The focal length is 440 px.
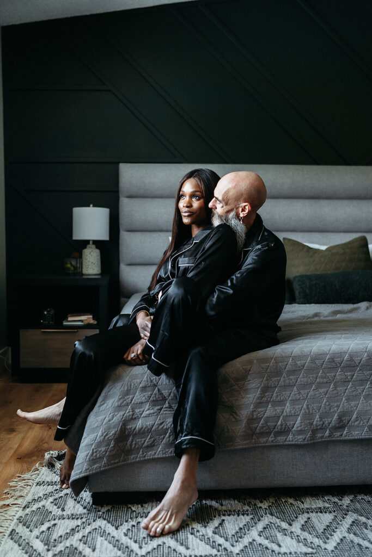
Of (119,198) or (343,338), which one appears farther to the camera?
(119,198)

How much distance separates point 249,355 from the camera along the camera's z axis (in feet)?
5.35

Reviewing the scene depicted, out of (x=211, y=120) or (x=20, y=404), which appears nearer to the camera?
(x=20, y=404)

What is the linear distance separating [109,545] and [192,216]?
1.38 m

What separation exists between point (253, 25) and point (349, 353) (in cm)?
299

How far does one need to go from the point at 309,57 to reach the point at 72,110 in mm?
1956

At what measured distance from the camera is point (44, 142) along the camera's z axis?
11.6 feet

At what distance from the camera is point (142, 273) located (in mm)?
3418

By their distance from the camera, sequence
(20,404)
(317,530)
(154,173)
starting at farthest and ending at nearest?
(154,173)
(20,404)
(317,530)

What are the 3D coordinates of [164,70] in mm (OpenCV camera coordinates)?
(-170, -1659, 3545)

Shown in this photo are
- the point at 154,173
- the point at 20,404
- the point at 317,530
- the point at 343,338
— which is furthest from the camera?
the point at 154,173

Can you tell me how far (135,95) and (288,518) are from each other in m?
3.15

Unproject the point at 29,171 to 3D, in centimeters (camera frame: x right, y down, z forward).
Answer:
(-124, -86, 353)

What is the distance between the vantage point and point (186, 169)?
345 centimetres

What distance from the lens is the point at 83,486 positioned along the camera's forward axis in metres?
1.54

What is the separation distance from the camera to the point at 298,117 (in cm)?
362

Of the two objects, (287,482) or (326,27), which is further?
(326,27)

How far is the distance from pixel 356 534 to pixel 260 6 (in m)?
3.67

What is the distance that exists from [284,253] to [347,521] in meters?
0.99

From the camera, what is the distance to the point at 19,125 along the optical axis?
3512 millimetres

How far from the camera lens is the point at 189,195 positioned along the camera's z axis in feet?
7.00

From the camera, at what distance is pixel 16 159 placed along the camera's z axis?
11.5ft

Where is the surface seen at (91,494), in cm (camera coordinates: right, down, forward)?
(-35, 80, 164)
